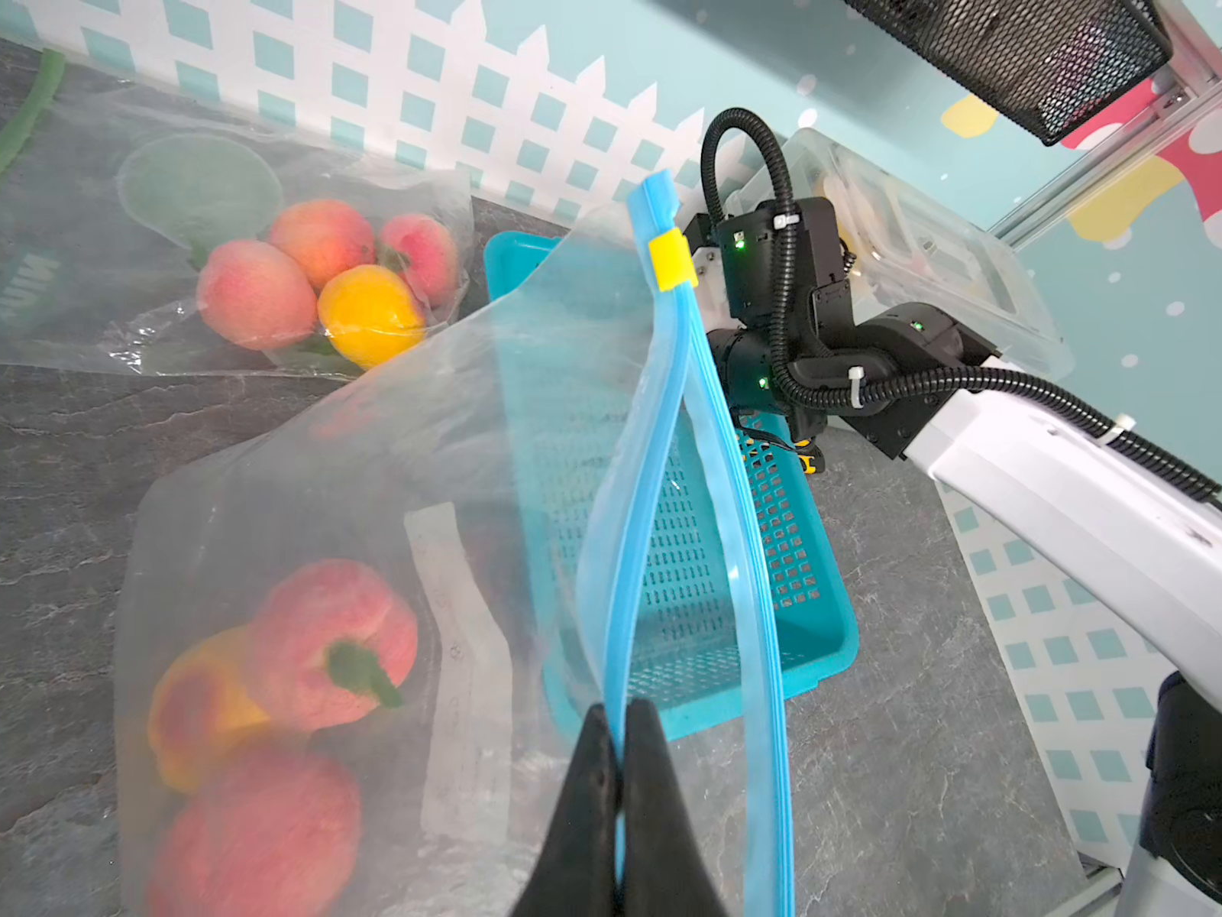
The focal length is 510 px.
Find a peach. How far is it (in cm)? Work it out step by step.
Pixel: (253, 291)
Edges: (256, 241), (256, 349)
Size in the image = 349 - 241 = 108 px
True size ~ 7.1 cm
Distance from the camera = focal length * true size / size in the image = 510 * 7.1 / 108 = 33.5 cm
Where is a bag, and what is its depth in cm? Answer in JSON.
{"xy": [126, 189], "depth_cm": 38.4}
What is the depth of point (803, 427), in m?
0.33
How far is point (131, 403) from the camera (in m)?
0.33
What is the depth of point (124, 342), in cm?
34.3
